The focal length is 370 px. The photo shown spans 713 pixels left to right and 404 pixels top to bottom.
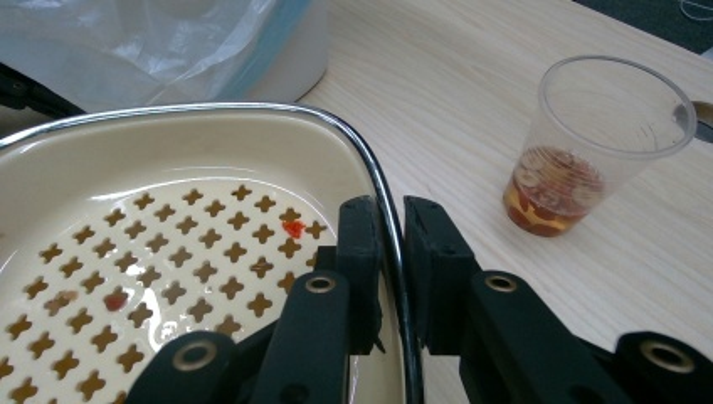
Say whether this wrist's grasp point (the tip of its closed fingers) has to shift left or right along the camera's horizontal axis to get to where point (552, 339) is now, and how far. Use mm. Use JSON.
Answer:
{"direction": "right", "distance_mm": 23}

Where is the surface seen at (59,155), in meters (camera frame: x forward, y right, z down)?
(0.161, -0.132, -0.020)

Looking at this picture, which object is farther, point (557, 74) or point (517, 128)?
point (517, 128)

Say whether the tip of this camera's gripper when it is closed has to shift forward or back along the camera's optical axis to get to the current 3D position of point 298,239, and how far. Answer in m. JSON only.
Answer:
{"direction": "forward", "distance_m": 0.053}

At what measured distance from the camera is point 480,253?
0.762 feet

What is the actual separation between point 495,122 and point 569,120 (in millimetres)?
84

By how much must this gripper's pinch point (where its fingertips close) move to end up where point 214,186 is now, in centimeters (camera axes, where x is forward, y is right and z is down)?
(6.9, -7.9, -1.4)

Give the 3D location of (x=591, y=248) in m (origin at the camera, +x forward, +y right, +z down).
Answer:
(0.232, 0.151, 0.030)

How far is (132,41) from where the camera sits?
189 mm

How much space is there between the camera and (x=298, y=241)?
0.164m

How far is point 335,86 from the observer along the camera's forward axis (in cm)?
32.5

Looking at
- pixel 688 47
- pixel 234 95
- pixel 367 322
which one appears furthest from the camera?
pixel 688 47

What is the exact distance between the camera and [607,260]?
22.7 centimetres

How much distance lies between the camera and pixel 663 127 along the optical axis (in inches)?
6.98

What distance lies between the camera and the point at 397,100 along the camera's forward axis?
313mm

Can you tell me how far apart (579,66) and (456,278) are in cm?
17.4

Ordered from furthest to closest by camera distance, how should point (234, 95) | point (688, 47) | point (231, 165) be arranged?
1. point (688, 47)
2. point (234, 95)
3. point (231, 165)

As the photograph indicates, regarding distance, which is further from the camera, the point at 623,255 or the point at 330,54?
the point at 330,54

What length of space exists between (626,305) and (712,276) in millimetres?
60

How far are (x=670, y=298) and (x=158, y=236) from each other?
0.281 metres

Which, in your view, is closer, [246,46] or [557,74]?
[557,74]

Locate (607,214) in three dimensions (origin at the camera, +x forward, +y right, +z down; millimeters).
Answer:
(246, 171, 9)

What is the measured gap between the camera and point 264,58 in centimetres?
23.6

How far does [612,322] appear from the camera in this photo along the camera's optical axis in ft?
0.677

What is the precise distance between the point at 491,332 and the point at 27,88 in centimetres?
33.3

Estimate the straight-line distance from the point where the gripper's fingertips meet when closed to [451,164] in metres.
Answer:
0.176

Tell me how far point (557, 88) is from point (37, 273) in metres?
0.262
